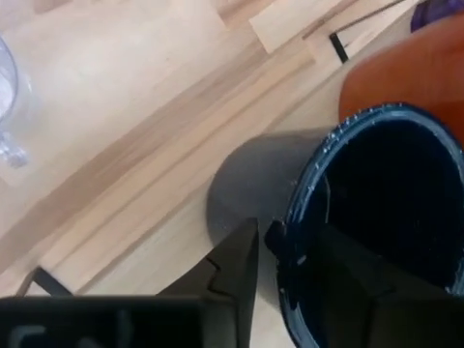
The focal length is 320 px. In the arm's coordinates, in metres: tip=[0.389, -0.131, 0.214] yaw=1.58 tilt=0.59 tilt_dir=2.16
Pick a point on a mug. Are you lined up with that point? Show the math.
Mug: pixel (394, 213)
Spot straight below the gripper: (155, 185)
Offset right in the image ~ 0.071 m
Offset up in the image ~ -0.001 m
Image right, in the arm's axes = (cos(yaw), sin(yaw)) = (cos(1.58), sin(1.58)) = (-0.009, 1.000)
Image up, in the arm's axes = (-sin(yaw), cos(yaw)) = (-1.000, -0.009)
Move = offset right * image right + offset up * image up = 0.071 * (-0.009, 1.000) + (-0.001) * (-1.000, -0.009) = (0.000, 0.071) m
New position = tip + move = (0.389, -0.131) + (0.000, 0.071) = (0.389, -0.060) m
Length of the move = sqrt(0.000**2 + 0.071**2) = 0.071 m
Lined up (within 0.02 m)? 0.071 >= 0.02, so no
